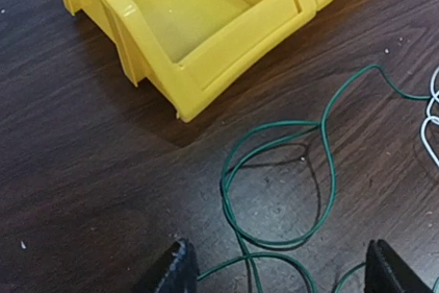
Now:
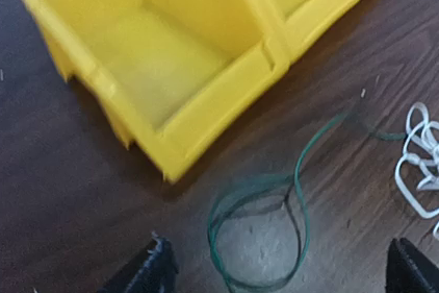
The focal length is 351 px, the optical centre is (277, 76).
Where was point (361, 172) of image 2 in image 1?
[384, 129]
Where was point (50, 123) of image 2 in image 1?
[52, 59]
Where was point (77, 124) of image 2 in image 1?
[81, 61]
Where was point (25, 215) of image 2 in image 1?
[17, 156]
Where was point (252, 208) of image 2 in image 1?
[269, 158]
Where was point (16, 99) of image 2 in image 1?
[16, 34]
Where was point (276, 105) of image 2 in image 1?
[297, 54]
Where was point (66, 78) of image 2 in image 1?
[73, 11]
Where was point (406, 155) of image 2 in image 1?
[429, 117]
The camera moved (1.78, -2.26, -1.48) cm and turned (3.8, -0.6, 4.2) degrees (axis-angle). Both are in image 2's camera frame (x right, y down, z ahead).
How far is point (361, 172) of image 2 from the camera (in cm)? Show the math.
Match in image 1: (384, 129)
Lens distortion: too large to triangulate
Estimated depth ≈ 23.5 cm
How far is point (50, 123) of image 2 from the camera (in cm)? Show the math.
Match in image 1: (52, 59)
Lens distortion: too large to triangulate
Estimated depth ≈ 23.4 cm
